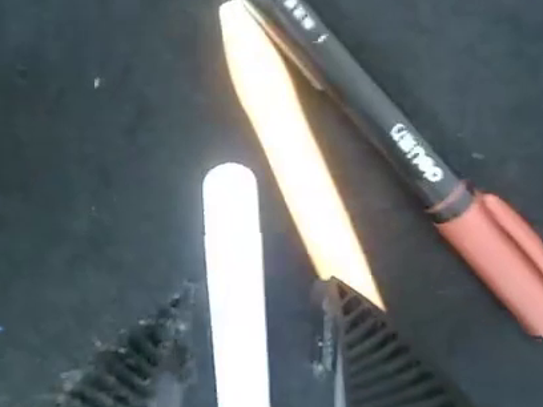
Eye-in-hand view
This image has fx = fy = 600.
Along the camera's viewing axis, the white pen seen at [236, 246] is 12.3 cm out.
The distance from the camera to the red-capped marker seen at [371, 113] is 13.1 cm.
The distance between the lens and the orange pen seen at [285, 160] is 13.0 cm.
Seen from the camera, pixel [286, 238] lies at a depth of 13.9 cm.
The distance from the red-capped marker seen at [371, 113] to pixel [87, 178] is 6.3 cm.
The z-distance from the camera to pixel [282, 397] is 15.0 cm.
